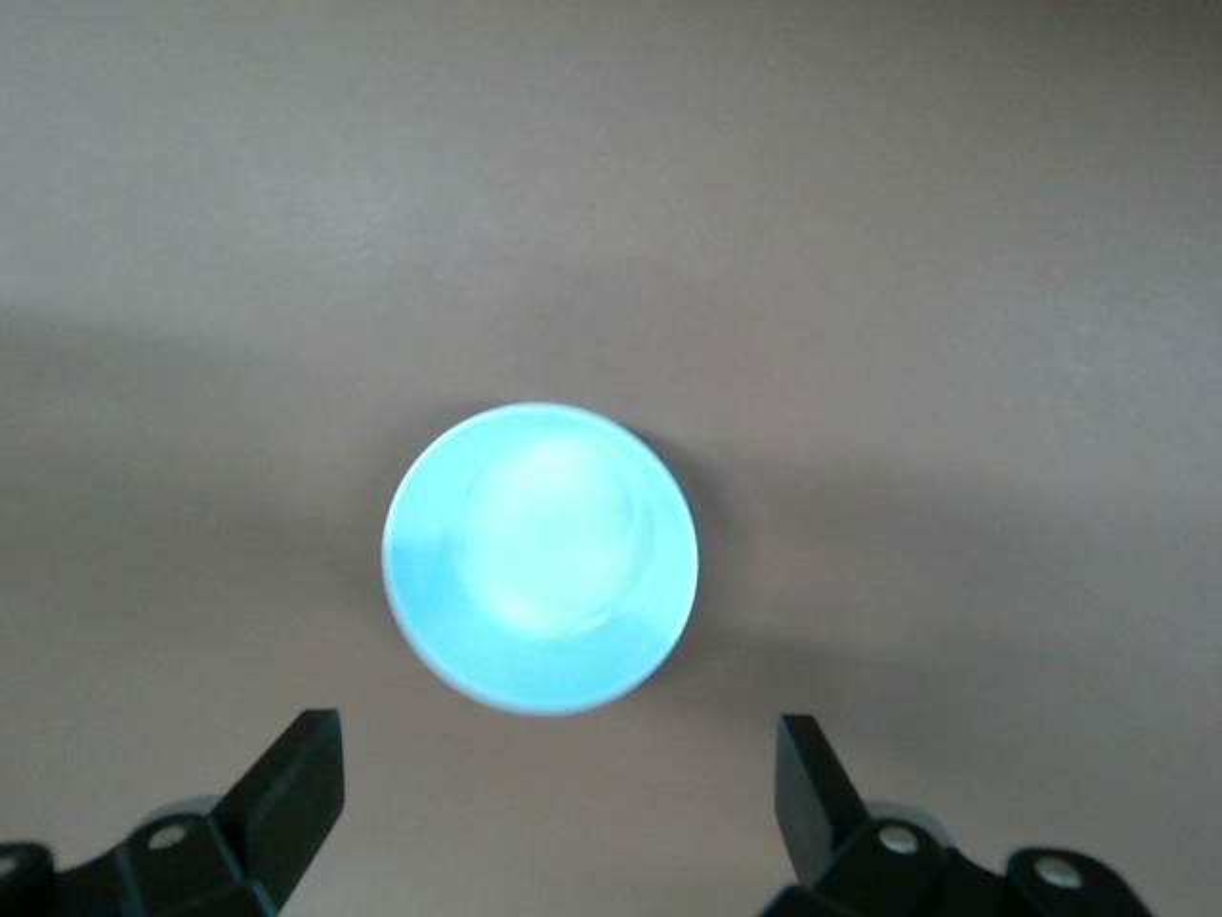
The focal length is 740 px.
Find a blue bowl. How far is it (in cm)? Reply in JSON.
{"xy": [541, 562], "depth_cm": 31.9}
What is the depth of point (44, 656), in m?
0.341
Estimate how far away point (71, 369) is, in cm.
32.2
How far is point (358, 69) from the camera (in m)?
0.297
